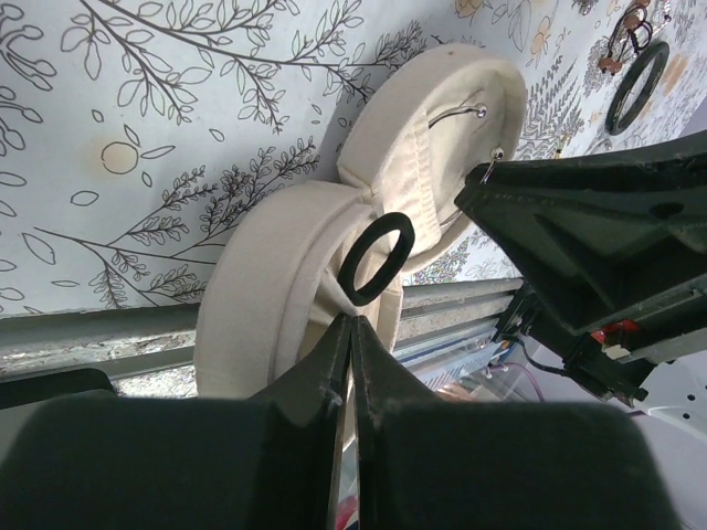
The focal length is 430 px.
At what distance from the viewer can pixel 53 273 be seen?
4.53 inches

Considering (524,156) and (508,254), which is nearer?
(508,254)

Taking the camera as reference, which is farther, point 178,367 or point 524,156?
point 524,156

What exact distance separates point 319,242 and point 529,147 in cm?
21.8

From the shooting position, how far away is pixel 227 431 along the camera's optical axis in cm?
3.3

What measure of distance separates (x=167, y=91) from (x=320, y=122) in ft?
0.180

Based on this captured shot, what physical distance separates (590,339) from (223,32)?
0.503 m

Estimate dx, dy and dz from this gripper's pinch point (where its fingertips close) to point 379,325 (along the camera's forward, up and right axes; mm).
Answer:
(48, -6, 15)

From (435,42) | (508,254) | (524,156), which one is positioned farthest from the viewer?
(524,156)

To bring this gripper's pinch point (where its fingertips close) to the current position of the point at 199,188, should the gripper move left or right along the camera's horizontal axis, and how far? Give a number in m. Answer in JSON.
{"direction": "left", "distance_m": 0.044}

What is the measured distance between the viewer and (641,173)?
0.163 metres

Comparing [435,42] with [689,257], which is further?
[435,42]

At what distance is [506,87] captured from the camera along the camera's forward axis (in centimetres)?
17.8

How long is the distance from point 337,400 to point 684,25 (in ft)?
1.561

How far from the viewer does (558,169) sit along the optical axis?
18.2 cm

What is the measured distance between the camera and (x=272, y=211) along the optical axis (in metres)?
0.131

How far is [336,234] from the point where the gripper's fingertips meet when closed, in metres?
0.037

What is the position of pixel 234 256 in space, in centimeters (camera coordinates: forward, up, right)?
(12.4, 0.4, -3.5)

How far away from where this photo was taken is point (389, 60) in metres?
0.157

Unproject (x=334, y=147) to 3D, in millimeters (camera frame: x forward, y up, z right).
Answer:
(162, 47, -8)

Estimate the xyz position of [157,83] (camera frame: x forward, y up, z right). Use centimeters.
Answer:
(10.8, 4.7, -5.0)

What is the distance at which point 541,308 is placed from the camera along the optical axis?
1.682ft

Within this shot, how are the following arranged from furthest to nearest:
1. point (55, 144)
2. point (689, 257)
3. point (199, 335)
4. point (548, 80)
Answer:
1. point (548, 80)
2. point (689, 257)
3. point (199, 335)
4. point (55, 144)

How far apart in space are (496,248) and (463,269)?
0.046 meters

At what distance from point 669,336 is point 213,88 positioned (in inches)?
7.17

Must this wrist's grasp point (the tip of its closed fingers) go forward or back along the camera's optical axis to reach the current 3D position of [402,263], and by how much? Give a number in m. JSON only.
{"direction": "forward", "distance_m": 0.018}

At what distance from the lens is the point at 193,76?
0.113 m
